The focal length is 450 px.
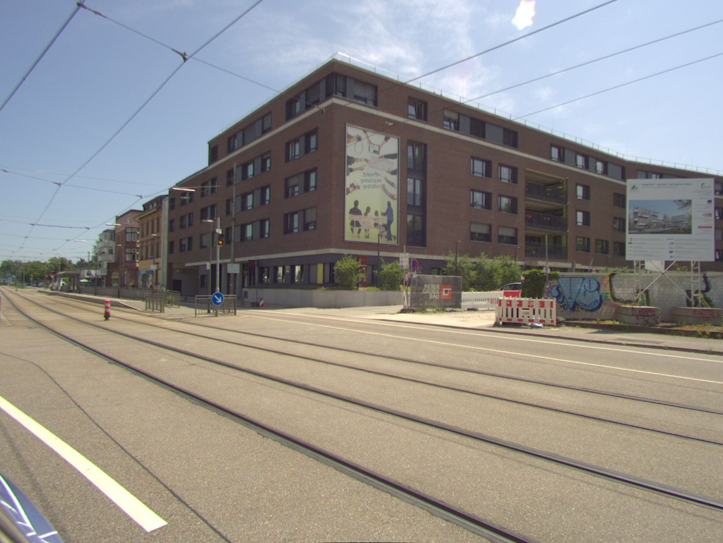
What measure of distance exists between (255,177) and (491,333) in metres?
31.1

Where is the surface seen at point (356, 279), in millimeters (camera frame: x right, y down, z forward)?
(-358, 546, 30573)

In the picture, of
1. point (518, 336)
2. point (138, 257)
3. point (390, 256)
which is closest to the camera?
point (518, 336)

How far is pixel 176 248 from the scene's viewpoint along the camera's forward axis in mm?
59827

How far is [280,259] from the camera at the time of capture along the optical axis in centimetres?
3776

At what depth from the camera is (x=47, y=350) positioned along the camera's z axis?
9987 mm

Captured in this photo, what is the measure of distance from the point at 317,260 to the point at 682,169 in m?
54.3

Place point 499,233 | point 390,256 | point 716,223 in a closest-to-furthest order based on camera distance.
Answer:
1. point 716,223
2. point 390,256
3. point 499,233

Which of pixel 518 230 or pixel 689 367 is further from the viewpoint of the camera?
pixel 518 230

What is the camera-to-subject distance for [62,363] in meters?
8.27

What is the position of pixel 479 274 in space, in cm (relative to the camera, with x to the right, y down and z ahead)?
(1010, 23, 3835)

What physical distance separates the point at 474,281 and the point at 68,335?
103 feet

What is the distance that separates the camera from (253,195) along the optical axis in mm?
42176

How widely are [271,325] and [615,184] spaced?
5201 centimetres

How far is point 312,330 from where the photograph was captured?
15196mm

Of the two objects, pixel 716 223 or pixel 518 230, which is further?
pixel 518 230

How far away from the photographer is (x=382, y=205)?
34.6 m

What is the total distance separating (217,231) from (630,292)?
40.8 meters

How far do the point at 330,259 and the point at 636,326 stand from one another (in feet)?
67.2

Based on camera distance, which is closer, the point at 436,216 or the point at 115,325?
the point at 115,325

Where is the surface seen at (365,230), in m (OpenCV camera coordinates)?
(0.34, -2.97, 33.68)

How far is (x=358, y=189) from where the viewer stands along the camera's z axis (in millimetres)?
33382

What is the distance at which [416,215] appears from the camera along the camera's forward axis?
36898mm
